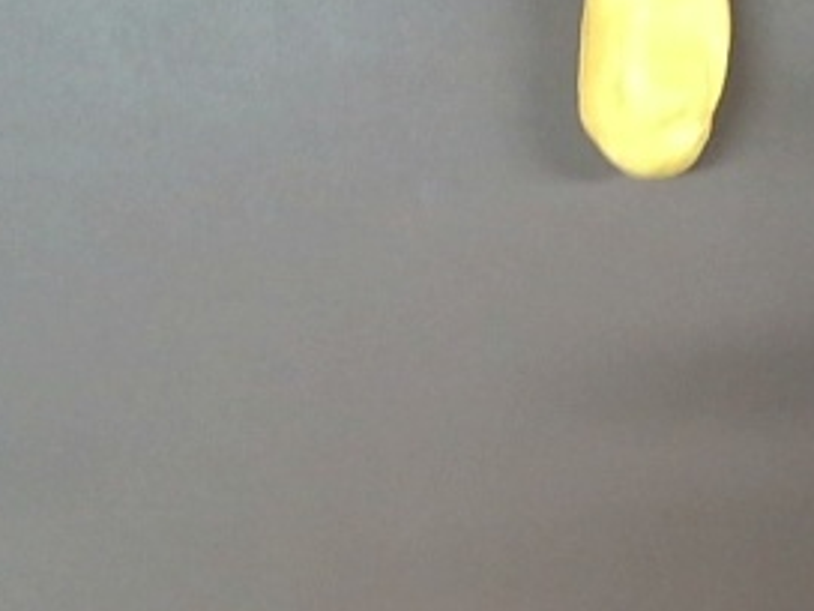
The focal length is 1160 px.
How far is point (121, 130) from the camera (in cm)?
46.0
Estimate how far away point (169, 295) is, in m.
0.483
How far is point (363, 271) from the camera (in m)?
0.479
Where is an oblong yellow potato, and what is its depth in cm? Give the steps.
Location: (656, 19)
Edge pixels: (580, 36), (730, 46)
Apparent size = √((730 - 580)² + (46 - 36)²) = 150 px
Physical size ≈ 5.1 cm
Depth = focal length × physical size / apparent size = 1160 × 5.1 / 150 = 39.4 cm
